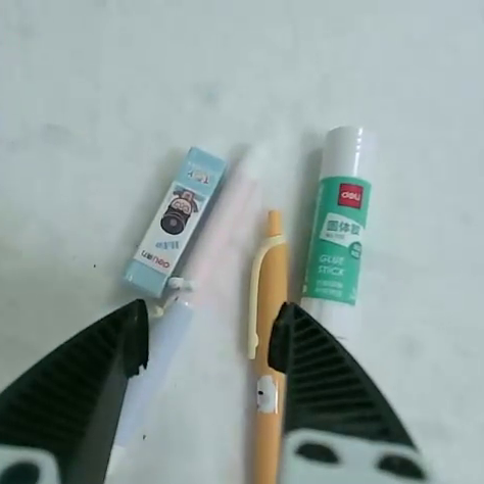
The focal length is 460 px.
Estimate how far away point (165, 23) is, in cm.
20.4
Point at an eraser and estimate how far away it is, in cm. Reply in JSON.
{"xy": [186, 199], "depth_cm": 17.9}
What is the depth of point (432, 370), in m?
0.18
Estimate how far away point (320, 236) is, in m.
0.18
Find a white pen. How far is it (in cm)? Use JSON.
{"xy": [171, 327], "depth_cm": 17.8}
